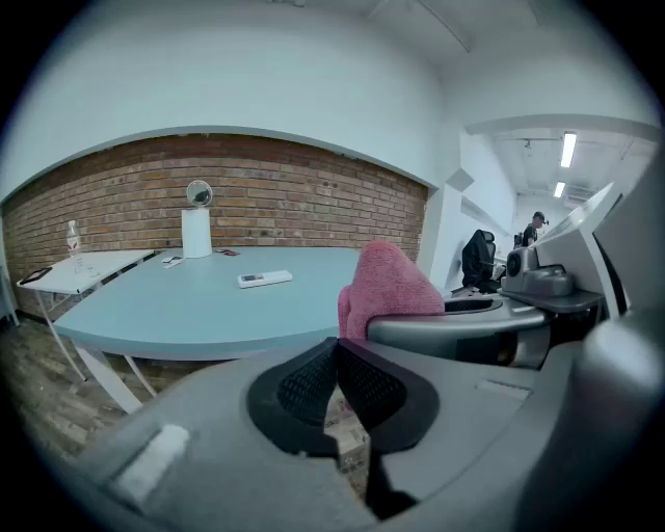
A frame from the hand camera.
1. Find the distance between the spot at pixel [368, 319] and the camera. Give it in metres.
Roughly 0.099 m
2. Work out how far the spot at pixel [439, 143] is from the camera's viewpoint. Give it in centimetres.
Roughly 119.3 cm
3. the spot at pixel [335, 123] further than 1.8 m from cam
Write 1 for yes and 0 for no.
0
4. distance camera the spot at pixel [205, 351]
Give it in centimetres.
Roughly 19.5 cm
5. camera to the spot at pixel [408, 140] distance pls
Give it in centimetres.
Roughly 102.2 cm
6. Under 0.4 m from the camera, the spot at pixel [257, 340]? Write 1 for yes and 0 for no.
1
